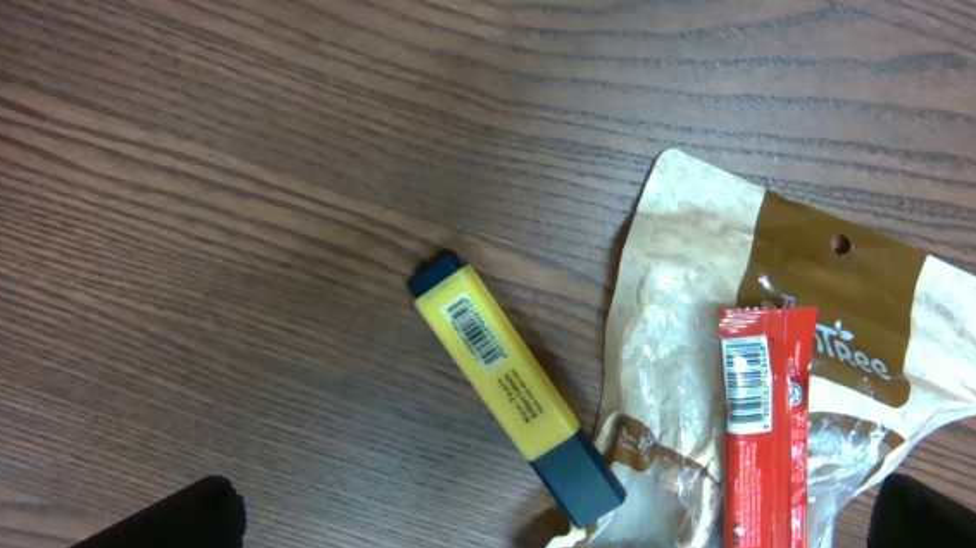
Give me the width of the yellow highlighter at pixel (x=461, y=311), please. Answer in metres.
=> 0.024
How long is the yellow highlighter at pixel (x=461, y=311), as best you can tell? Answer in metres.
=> 0.116
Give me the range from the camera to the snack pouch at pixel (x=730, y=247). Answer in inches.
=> 8.0
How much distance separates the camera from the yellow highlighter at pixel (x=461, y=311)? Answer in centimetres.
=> 20.4
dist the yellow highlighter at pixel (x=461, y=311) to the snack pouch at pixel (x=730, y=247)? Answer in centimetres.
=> 10.0
